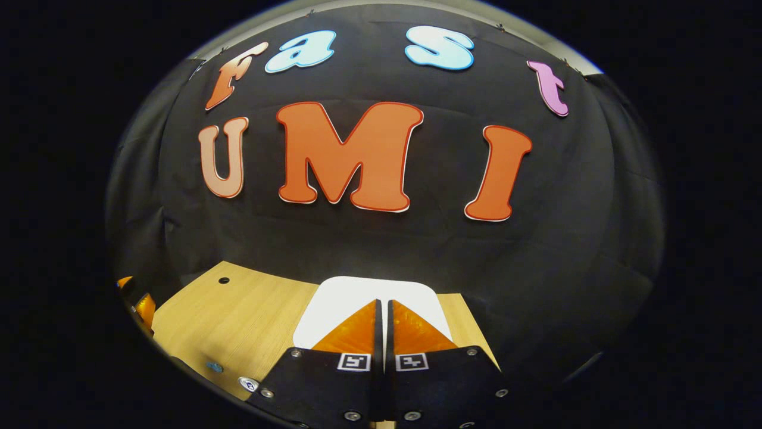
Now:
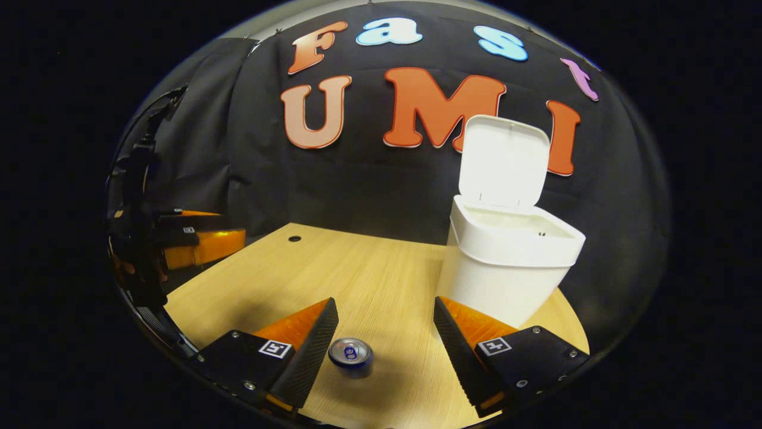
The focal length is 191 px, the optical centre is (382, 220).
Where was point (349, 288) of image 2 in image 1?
[261, 338]
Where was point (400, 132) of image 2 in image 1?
[294, 186]
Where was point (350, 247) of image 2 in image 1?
[267, 294]
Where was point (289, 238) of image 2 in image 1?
[219, 280]
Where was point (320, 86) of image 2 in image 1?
[224, 128]
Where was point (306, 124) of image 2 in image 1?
[216, 170]
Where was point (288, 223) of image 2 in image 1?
[221, 261]
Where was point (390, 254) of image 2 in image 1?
[300, 304]
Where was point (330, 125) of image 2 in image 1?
[233, 175]
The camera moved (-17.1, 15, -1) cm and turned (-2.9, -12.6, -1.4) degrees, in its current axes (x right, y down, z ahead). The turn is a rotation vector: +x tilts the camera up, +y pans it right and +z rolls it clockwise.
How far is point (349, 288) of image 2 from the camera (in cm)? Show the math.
In image 1: (261, 338)
Lens distortion: too large to triangulate
Depth by eye: about 42.1 cm
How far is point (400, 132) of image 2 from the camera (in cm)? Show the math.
In image 1: (294, 186)
Lens distortion: too large to triangulate
Depth by eye: about 48.0 cm
